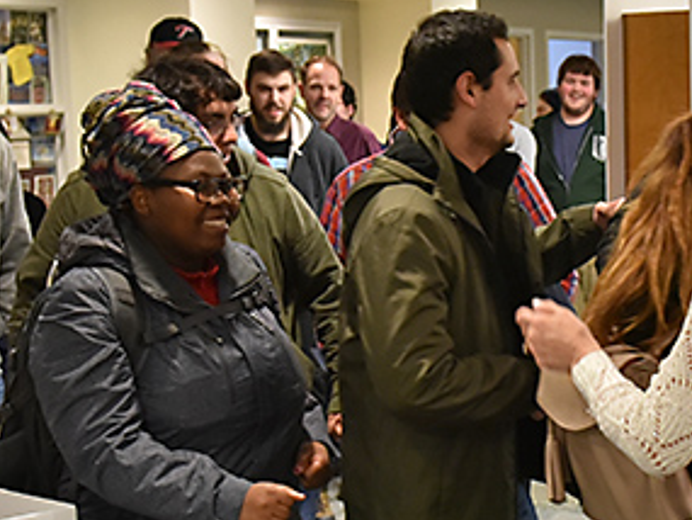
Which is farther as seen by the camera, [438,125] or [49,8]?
[49,8]

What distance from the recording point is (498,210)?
96.1 inches

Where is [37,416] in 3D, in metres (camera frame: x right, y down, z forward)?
(-0.50, 0.26, 2.48)

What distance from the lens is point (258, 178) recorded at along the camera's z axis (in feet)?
10.5

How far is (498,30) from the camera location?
94.2 inches

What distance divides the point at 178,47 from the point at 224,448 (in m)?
1.34

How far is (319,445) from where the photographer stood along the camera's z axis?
2.55m

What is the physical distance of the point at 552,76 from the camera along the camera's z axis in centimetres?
1339

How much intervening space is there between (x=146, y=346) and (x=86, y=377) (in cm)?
11

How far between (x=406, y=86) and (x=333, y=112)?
3.95m

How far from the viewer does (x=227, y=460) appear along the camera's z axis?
2.44m

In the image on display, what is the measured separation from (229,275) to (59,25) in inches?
267

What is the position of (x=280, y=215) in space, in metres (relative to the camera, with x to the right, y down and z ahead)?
(-0.13, -0.09, 3.19)

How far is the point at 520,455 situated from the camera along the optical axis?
2.41 metres

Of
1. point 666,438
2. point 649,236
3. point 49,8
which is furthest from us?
point 49,8

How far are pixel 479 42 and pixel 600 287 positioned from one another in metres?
0.50

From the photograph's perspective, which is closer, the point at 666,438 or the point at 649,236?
the point at 666,438

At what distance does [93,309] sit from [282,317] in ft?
2.76

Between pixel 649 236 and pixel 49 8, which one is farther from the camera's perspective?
pixel 49 8

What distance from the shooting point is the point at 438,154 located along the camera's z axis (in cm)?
237

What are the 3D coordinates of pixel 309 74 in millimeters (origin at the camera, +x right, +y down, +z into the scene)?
(-140, -763, 6242)

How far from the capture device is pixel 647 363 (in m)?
1.98

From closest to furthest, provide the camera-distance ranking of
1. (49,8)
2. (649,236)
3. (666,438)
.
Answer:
(666,438), (649,236), (49,8)
